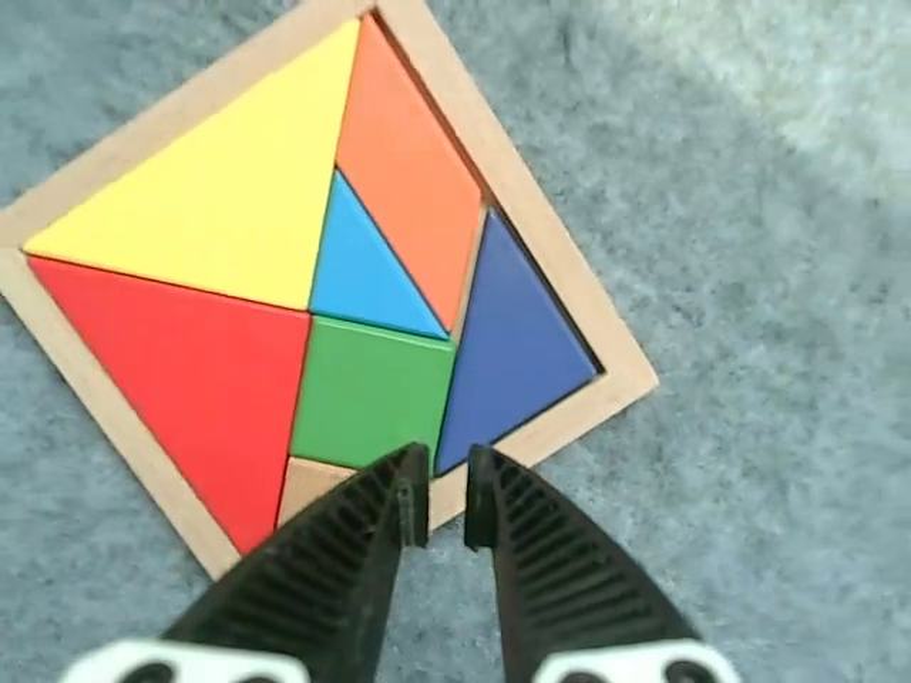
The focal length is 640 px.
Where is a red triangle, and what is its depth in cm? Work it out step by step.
Position in the image: (207, 366)
Endpoints: (134, 407), (270, 308)
Size in pixels = √((270 - 134)² + (407 - 308)²) = 168 px
Real size ≈ 4.1 cm
Depth = focal length × real size / size in pixels = 640 × 4.1 / 168 = 15.6 cm
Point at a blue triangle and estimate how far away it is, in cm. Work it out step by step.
Position in the image: (362, 285)
Endpoints: (309, 308), (392, 253)
Size in pixels = √((392 - 309)² + (308 - 253)²) = 100 px
Real size ≈ 2.3 cm
Depth = focal length × real size / size in pixels = 640 × 2.3 / 100 = 14.7 cm
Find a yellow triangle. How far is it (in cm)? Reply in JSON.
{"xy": [219, 214], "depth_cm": 14.7}
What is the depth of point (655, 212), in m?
0.160
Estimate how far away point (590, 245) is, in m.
0.160
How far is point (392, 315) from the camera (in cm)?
15.2
